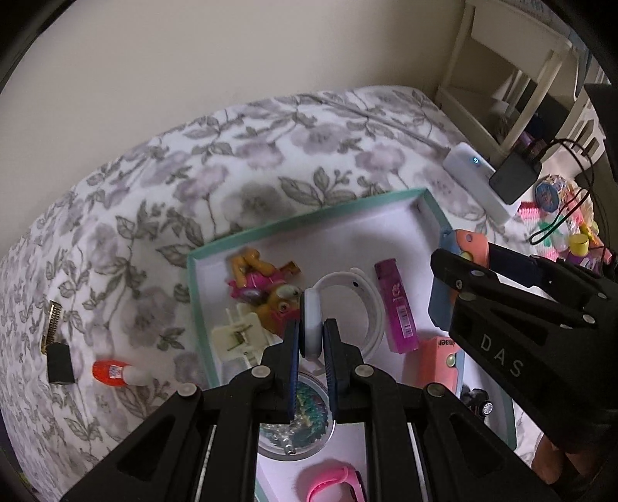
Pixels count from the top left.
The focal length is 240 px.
Okay, the floral bedspread near 154,193 versus the white smartwatch near 311,324: which one's closer to the camera?
Answer:
white smartwatch
Estimate depth: the teal-rimmed tray near 309,216. Answer in mm. Leave out the unit.
Answer:
198
What's the straight distance from the spot at 485,311 over to the cream clip near 240,336? Answer in mm. Leave out the unit.
Answer:
137
Please report the distance between the lens and the cream clip near 240,336. Answer in mm. Leave out the unit.
Answer:
146
Find which of the glitter disc near 297,432 and the pink lighter near 398,309 lies farther from the camera.
Answer:
pink lighter
How far does the spot at 333,343 lie from the point of view of this shot? Answer in mm. Leave out the unit.
Answer:
94
